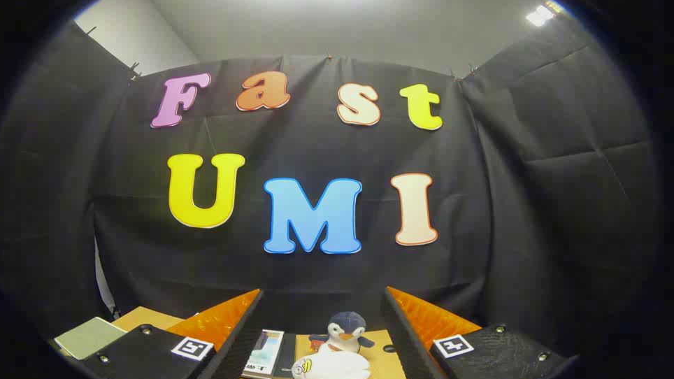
- Nearer to camera: the white plush at x=331, y=370, or the spot at x=503, y=197?
- I'd say the white plush at x=331, y=370.
- Would you say the dark blue penguin at x=347, y=332 is behind the spot at x=294, y=40, depth-wise, from the camera's view? Answer yes or no.
- no
- Tell me if the book at x=266, y=355 is nearer to the camera than 0.9 m. Answer yes or no.
- yes
- Tell me the distance from the viewpoint to the spot at x=474, y=305. Measure in metres.
- Maybe 0.753 m.
- how far away is the spot at x=229, y=104 from the camera in this shot
Measure in metres.
- That's 0.873 m.
- Which is the far one, the spot at x=438, y=61 or the spot at x=325, y=297?
- The spot at x=438, y=61 is further.
- Say the depth of the spot at x=203, y=81. Measure in metres.
- It's 0.891 m away.
